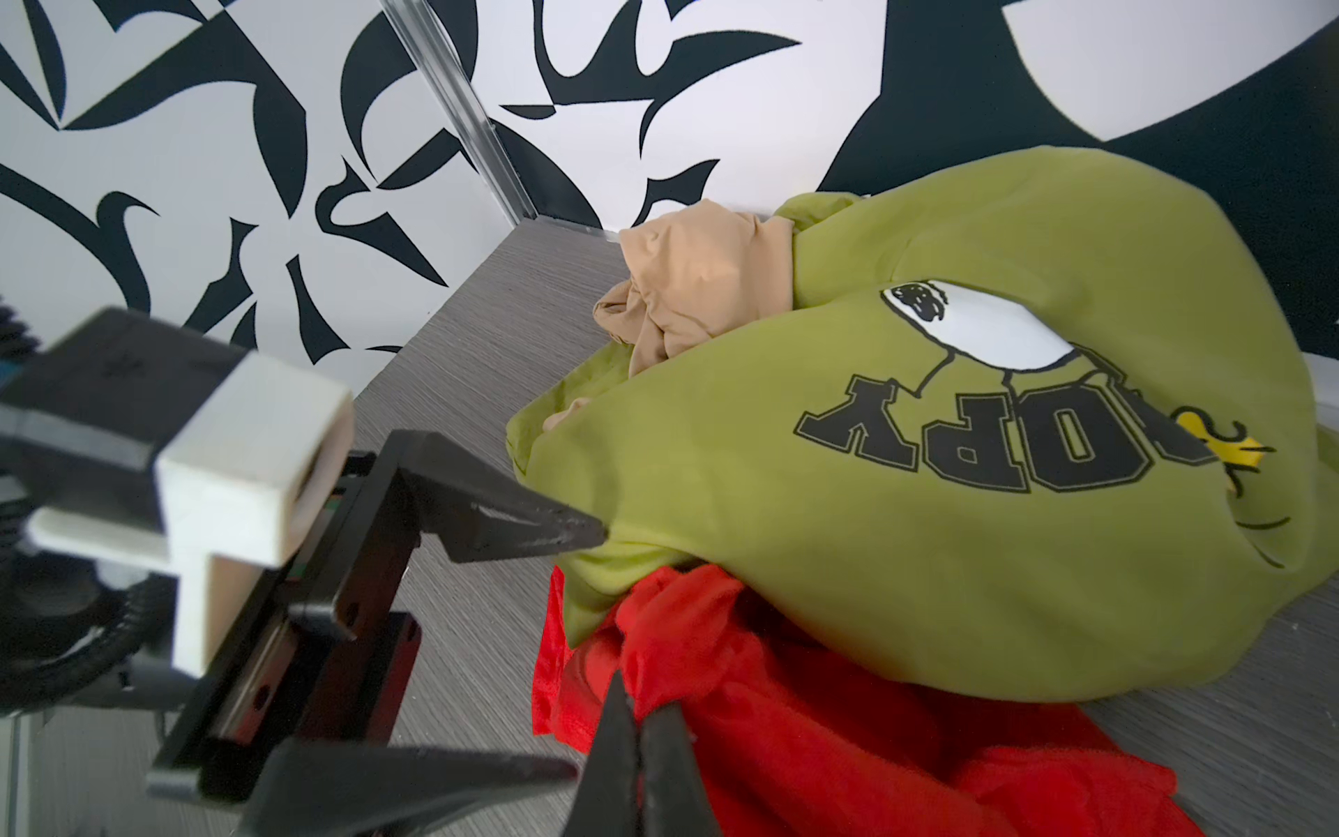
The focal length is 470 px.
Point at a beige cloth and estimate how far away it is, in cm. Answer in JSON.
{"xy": [708, 263], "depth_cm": 32.8}
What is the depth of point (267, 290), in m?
0.52
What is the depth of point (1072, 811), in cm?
16.8
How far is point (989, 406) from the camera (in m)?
0.19
